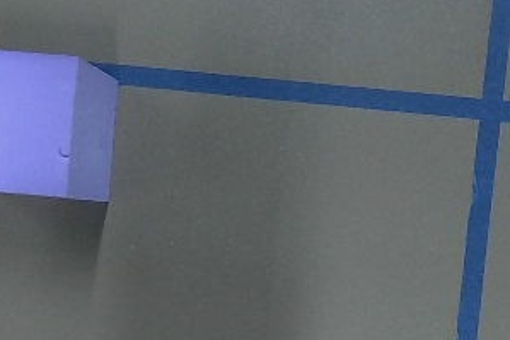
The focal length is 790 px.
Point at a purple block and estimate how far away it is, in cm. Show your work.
Position in the image: (21, 125)
Edge pixels: (18, 193), (30, 53)
Span in the image = √((30 - 18)² + (193 - 53)²) = 141 px
True span ≈ 6.0 cm
Depth = focal length · true span / span in the image = 790 · 6.0 / 141 = 33.6 cm
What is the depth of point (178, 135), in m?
0.391
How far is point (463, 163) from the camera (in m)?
0.381
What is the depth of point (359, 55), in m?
0.386
